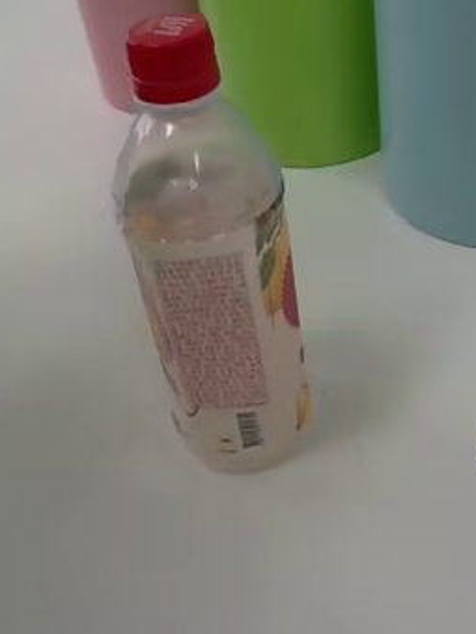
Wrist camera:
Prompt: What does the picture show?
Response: A labelled plastic bottle stands on a white surface in front of several colourful cylindrical objects.

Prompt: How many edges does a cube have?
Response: A cube has twelve edges.

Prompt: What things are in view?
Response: A clear plastic bottle with a red cap, and parts of pink, green and light blue rounded objects on a white surface.

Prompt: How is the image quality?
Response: Soft and slightly blurry, with dim, even lighting.

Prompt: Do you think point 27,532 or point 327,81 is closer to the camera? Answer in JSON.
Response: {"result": "point 27,532"}

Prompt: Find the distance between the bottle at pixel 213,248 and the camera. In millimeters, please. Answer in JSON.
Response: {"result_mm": 267}

